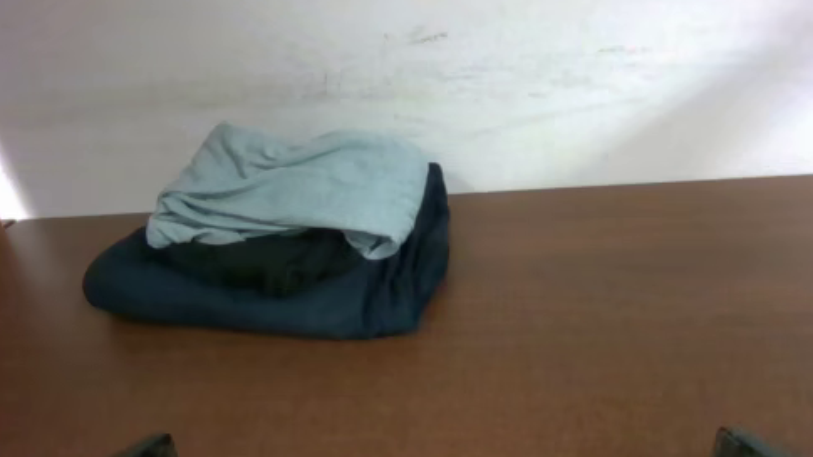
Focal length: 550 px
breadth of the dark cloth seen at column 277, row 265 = 4.2 centimeters
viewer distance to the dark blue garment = 39.6 centimeters
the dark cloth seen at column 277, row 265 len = 13.4 centimeters
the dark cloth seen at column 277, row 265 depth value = 40.6 centimeters
